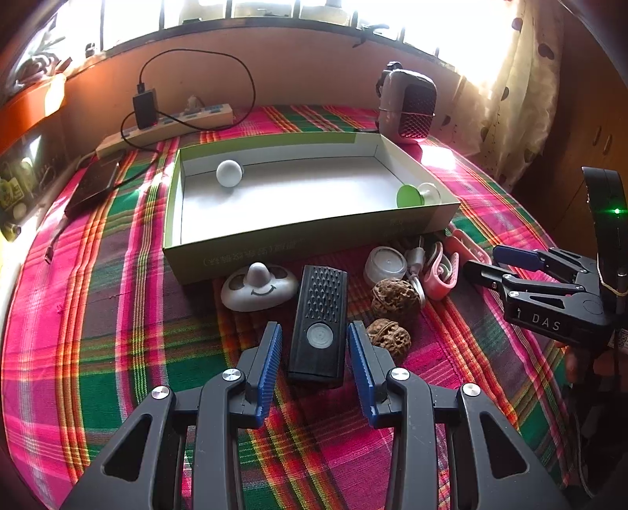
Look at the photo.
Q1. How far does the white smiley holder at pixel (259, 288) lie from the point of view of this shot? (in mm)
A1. 125

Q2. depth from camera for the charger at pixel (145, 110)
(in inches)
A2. 10.3

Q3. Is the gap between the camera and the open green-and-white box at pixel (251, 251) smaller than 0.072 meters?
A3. No

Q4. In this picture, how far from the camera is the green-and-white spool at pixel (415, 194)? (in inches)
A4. 7.5

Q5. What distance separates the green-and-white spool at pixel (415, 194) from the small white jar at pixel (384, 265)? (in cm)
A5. 8.6

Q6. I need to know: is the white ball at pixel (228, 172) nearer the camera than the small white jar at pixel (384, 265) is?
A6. No

